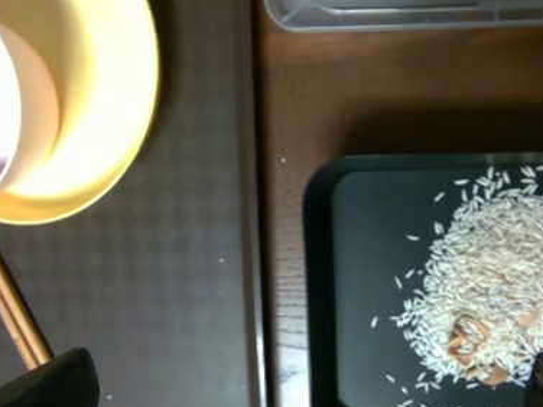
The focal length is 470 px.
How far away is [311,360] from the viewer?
0.773 ft

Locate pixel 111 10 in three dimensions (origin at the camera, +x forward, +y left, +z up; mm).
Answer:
(279, 90, 110)

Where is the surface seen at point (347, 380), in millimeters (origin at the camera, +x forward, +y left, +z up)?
(273, -46, -106)

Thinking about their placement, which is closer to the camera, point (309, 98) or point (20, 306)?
point (309, 98)

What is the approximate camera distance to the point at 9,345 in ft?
1.08

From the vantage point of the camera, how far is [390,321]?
0.26 m

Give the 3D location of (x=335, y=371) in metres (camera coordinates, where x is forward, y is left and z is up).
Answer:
(0.273, -0.039, -0.100)

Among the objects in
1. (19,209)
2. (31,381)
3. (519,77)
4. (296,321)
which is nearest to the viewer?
(31,381)

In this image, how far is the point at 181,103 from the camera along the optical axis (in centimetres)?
27.9

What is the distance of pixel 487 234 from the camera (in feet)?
0.79

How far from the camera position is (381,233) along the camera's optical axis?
10.17 inches

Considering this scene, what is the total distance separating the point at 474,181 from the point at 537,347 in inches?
3.86

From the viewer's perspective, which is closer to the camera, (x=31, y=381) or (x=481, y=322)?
(x=31, y=381)

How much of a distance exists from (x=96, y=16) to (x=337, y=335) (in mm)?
233

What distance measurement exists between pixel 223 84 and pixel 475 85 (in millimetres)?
138

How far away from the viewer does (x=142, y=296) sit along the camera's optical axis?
0.30 metres

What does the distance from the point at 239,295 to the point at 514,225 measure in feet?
0.53

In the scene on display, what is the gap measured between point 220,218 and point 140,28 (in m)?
0.12

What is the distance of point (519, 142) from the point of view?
0.778 feet

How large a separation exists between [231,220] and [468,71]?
15.4 centimetres

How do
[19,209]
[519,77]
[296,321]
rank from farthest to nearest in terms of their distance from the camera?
[19,209]
[296,321]
[519,77]

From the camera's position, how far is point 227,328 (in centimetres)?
28.8

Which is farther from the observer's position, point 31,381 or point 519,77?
point 519,77
